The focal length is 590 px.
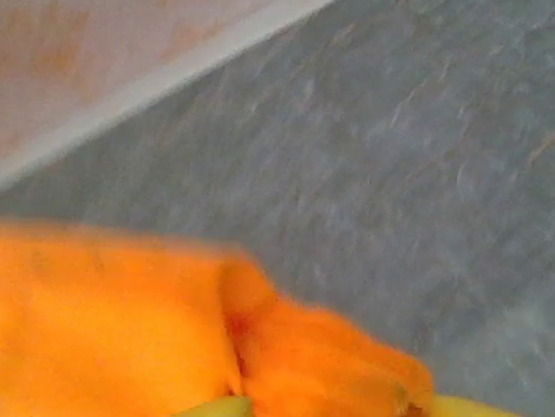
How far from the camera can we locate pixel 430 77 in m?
0.294

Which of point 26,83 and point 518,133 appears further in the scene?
point 26,83

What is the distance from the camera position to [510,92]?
0.277m

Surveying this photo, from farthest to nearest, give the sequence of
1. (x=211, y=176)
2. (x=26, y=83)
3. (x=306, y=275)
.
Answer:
(x=26, y=83), (x=211, y=176), (x=306, y=275)

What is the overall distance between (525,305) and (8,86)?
0.979 feet

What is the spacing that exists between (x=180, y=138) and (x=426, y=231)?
144 millimetres

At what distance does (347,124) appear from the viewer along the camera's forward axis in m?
0.298

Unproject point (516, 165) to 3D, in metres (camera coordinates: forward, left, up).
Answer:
(0.263, -0.111, 0.020)

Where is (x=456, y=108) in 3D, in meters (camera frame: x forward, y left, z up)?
(0.283, -0.088, 0.050)

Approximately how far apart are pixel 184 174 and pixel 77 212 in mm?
62

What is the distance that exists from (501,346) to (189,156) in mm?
183

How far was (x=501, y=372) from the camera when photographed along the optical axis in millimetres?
231

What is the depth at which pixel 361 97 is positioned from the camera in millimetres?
302

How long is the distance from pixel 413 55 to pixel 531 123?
0.072 m

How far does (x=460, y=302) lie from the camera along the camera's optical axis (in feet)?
0.809

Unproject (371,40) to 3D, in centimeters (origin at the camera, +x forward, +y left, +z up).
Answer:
(31.4, -5.1, 9.1)

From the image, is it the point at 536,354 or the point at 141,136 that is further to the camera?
the point at 141,136

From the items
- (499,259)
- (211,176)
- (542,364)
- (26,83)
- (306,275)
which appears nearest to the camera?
(542,364)

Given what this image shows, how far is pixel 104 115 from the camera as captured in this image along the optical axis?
1.152 ft

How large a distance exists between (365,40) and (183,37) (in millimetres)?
113

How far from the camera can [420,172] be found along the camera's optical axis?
0.905ft

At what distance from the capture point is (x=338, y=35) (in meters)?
0.322
